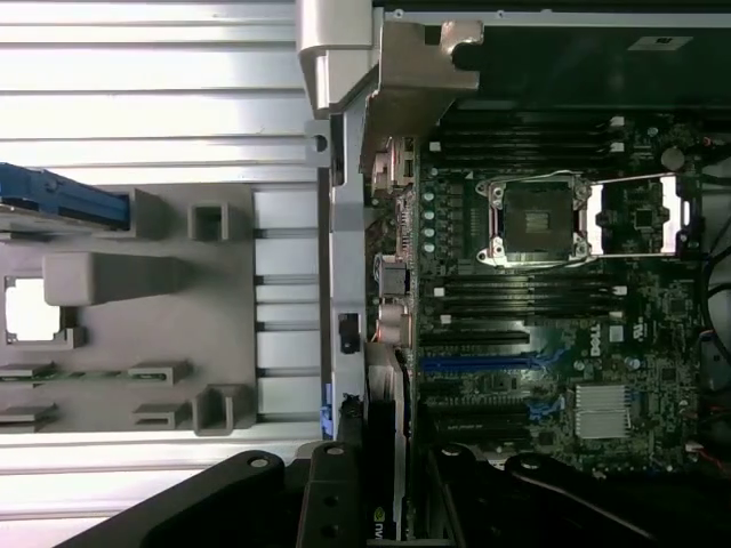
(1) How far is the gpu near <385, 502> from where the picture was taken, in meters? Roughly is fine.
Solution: About 0.13 metres
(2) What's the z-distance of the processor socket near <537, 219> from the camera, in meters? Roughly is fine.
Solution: About 0.37 metres
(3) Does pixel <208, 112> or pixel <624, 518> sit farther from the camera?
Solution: Pixel <208, 112>
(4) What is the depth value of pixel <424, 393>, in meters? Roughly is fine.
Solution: About 0.37 metres
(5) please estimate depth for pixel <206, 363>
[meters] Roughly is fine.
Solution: About 0.38 metres
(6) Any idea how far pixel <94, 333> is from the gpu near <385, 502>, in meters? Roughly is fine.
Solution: About 0.34 metres
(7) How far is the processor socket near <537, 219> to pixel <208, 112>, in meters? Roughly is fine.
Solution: About 0.29 metres
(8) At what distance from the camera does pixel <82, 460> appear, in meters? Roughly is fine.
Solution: About 0.39 metres
